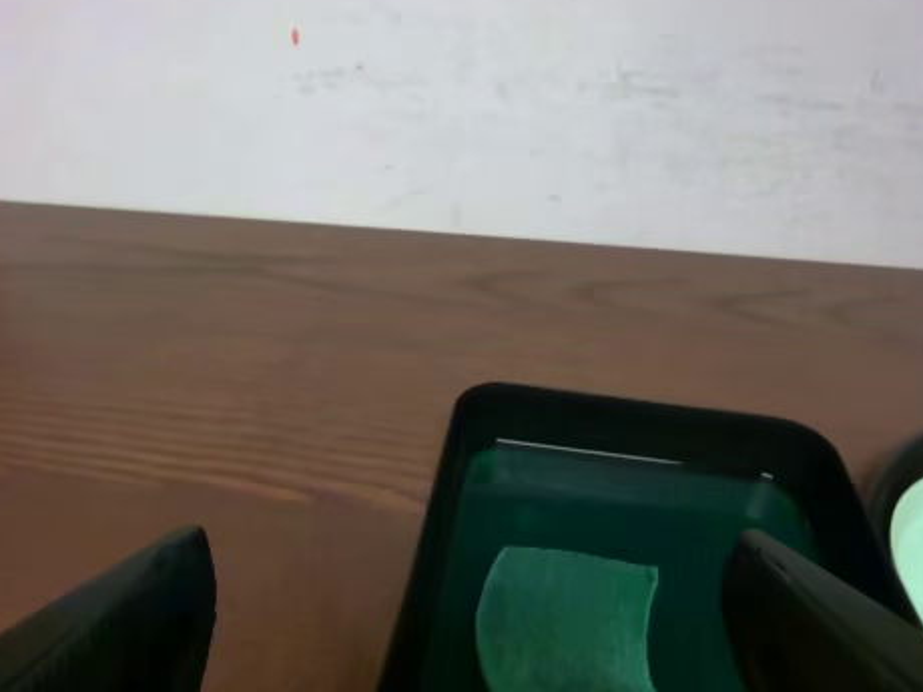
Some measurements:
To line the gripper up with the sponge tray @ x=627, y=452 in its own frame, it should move 3.3 inches right and 5.5 inches down.
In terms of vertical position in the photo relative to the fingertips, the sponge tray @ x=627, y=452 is further up.
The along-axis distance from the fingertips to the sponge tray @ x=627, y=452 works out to 8.5 inches.
